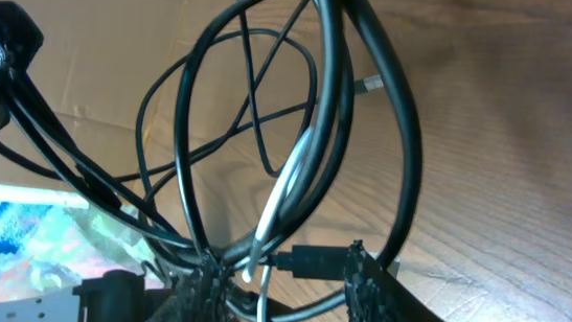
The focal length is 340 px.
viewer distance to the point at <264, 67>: 0.495 meters
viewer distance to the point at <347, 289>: 0.080 meters
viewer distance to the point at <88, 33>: 0.773 meters
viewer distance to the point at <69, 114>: 0.795 meters
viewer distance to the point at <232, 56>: 0.594 meters
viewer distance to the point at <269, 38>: 0.505 meters
